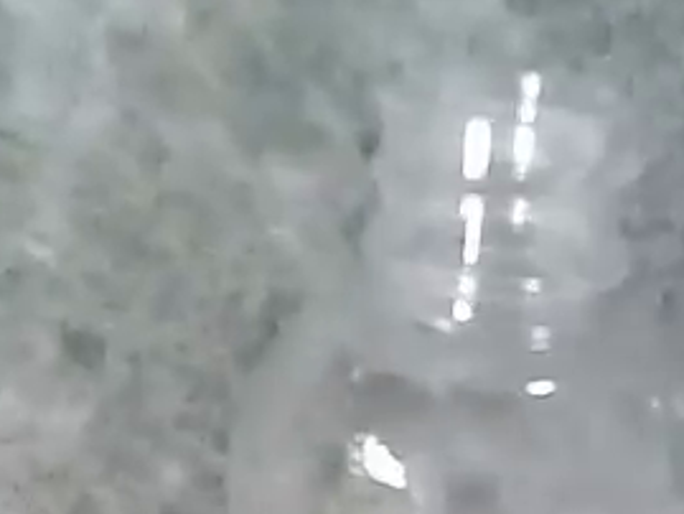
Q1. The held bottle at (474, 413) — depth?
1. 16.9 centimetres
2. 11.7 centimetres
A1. 2

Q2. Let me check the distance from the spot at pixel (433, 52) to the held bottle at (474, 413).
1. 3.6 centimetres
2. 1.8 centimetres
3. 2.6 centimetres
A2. 1

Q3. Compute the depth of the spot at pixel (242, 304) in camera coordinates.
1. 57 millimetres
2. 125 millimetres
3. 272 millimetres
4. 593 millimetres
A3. 2

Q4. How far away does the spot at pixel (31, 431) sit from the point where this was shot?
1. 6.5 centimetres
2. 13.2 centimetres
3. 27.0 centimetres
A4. 2

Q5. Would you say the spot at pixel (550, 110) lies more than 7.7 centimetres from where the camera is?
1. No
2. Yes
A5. 2

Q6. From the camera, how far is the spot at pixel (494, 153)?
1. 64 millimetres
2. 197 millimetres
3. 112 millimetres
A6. 3

